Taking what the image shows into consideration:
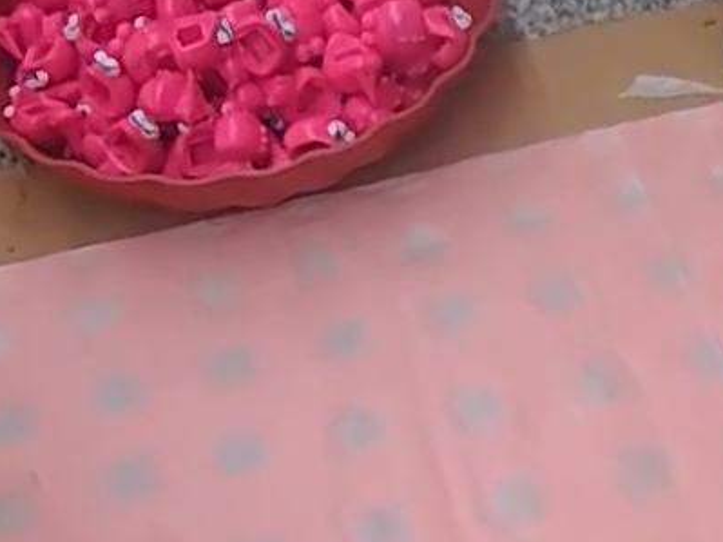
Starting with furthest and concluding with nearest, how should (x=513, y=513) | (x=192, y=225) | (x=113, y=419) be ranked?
(x=192, y=225) > (x=113, y=419) > (x=513, y=513)

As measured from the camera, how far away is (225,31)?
400 millimetres

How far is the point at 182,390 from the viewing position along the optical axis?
39.8 cm

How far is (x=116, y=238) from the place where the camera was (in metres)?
0.434

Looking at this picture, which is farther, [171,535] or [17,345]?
[17,345]

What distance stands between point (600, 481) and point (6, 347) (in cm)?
23.4

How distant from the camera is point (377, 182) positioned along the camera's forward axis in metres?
0.448

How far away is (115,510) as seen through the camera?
37.7cm

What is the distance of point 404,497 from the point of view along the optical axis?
364 mm

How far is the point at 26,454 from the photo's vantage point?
39.0cm

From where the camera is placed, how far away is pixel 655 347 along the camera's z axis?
0.392m

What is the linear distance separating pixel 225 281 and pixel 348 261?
0.167 ft

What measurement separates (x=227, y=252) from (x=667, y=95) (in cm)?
21.1

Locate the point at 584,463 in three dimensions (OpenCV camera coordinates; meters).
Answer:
(0.080, 0.069, 0.368)

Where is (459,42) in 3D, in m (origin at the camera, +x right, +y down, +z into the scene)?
(0.041, -0.095, 0.423)

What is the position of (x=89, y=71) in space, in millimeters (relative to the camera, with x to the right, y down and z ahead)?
(-108, -79, 415)

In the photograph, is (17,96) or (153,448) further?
(17,96)

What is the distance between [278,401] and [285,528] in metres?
0.050

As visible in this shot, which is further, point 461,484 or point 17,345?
point 17,345

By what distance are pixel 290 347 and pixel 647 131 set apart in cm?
18.6

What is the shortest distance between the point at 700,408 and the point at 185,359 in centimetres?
19.7

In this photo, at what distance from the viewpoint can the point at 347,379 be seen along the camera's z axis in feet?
1.300

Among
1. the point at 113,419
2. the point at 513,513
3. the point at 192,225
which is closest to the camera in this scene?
the point at 513,513
